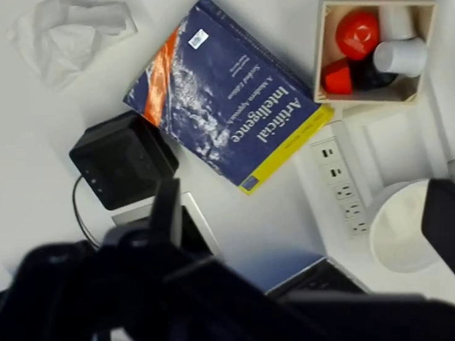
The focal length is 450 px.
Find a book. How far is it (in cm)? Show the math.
Location: (216, 92)
Endpoints: (162, 46), (289, 157)
Span in the image = sqrt((289 - 162)^2 + (157 - 46)^2) = 169 px
True span ≈ 25.3 cm
Depth = focal length * true span / span in the image = 450 * 25.3 / 169 = 67.4 cm
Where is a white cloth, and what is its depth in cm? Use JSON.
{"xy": [60, 33], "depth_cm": 66.0}
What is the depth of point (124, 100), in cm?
68.5
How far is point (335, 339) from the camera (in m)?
0.076
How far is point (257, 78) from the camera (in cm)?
64.4
